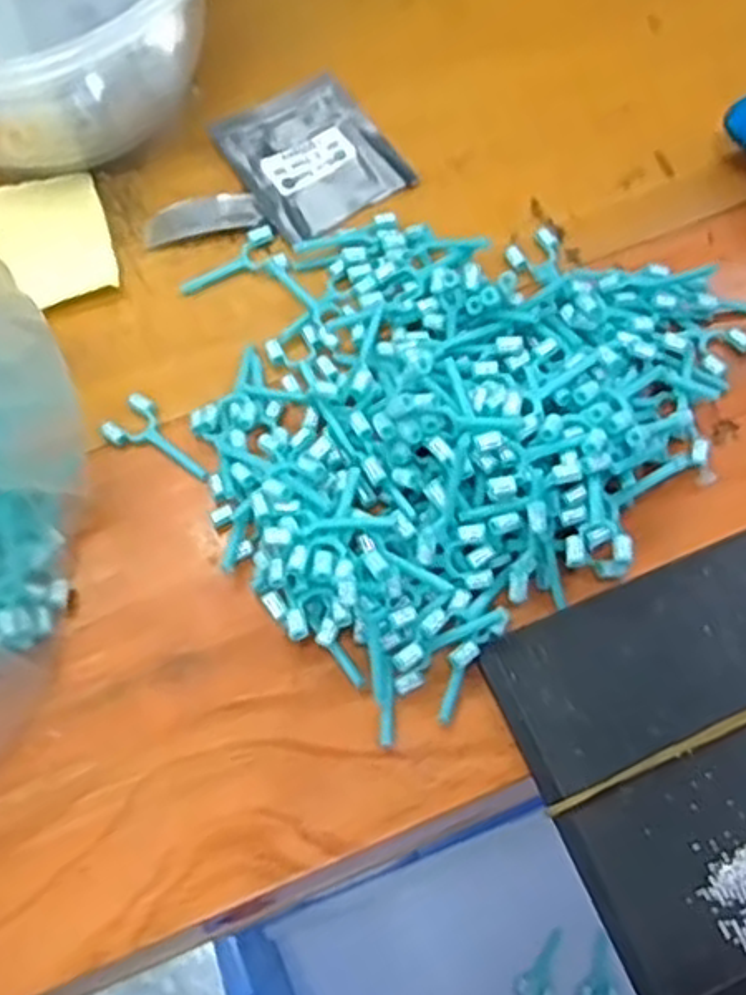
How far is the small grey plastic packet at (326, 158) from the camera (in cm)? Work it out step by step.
Endpoints: (247, 192), (372, 122)
Physical size: about 4.7 cm
Apparent size = sqrt((372 - 247)^2 + (192 - 122)^2) = 143 px
Focal length: about 980 px
Depth = focal length * physical size / apparent size = 980 * 4.7 / 143 = 32.2 cm
